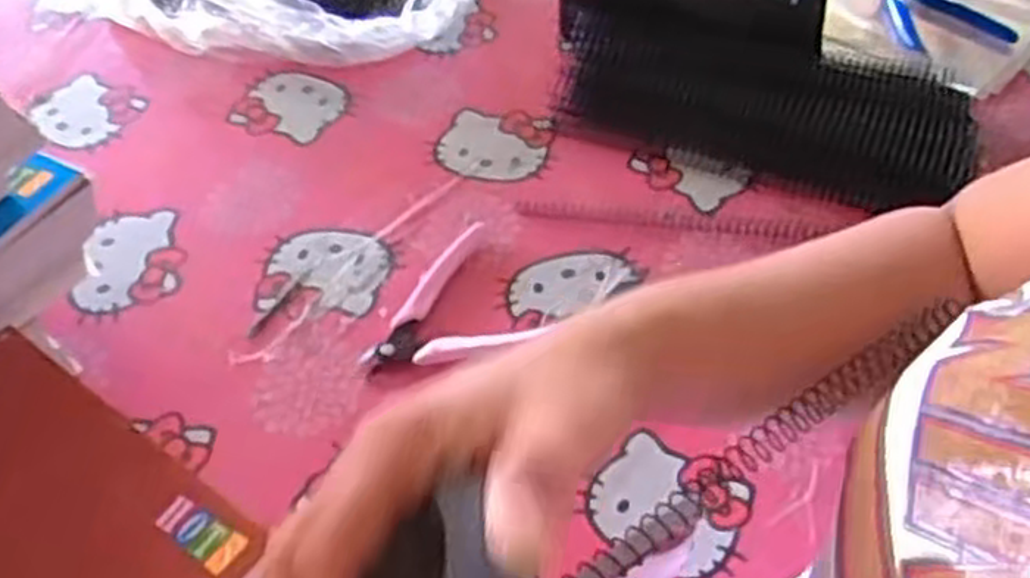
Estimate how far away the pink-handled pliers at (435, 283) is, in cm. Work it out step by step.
Edges: (362, 362), (549, 324)
Physical size parallel to the image plane ≈ 11.7 cm
Size in pixels = √((549 − 362)² + (362 − 324)²) = 191 px
Focal length ≈ 1020 px
Depth = focal length × physical size / size in pixels = 1020 × 11.7 / 191 = 62.5 cm
